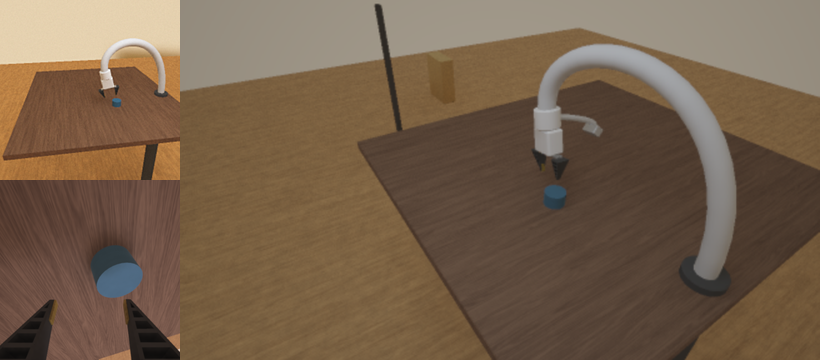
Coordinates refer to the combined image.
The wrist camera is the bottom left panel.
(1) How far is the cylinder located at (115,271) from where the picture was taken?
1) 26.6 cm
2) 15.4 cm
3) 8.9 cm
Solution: 2)
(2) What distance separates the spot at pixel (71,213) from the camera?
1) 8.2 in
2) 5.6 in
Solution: 2)
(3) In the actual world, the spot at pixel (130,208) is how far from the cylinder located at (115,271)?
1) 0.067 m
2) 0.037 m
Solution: 1)
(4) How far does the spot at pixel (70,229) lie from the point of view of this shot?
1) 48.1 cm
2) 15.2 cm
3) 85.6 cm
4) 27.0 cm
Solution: 2)
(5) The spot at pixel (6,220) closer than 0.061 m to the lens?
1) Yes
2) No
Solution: 2)
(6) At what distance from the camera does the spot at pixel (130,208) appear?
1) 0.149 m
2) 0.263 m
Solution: 1)
